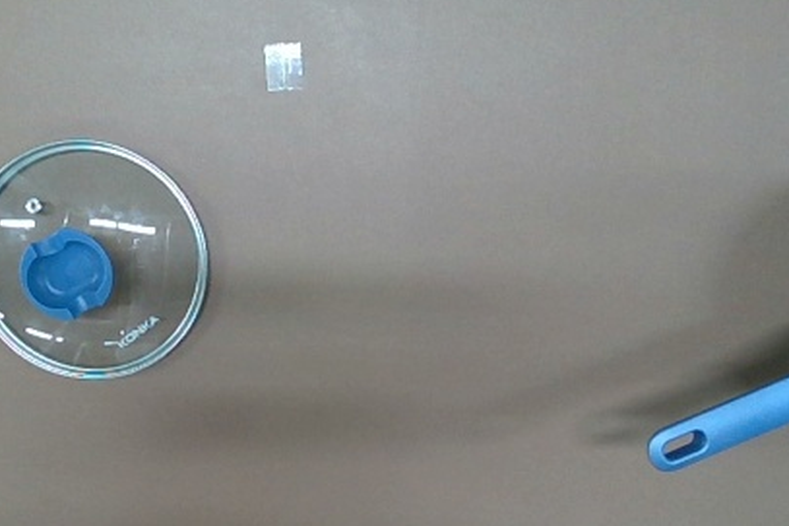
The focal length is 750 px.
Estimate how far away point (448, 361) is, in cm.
56.0
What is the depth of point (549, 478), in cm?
58.3
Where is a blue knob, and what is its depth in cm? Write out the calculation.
Pixel: (66, 268)
Endpoints: (28, 293), (106, 254)
Size in the image = sqrt((106 - 28)^2 + (293 - 254)^2) = 87 px
Actual size ≈ 5.8 cm
Distance = focal length * actual size / size in the image = 750 * 5.8 / 87 = 50.0 cm
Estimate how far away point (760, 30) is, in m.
0.504
